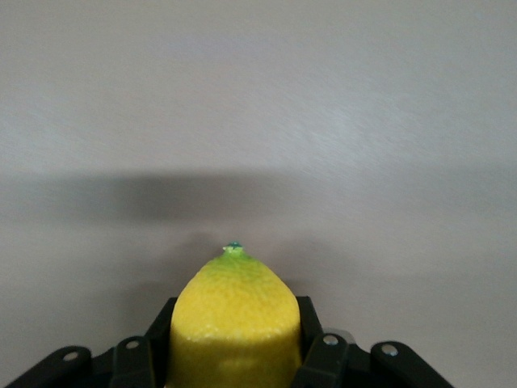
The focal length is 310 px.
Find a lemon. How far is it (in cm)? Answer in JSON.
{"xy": [236, 329], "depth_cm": 10.5}
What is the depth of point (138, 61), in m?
0.179
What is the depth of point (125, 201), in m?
0.187
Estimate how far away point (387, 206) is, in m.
0.188
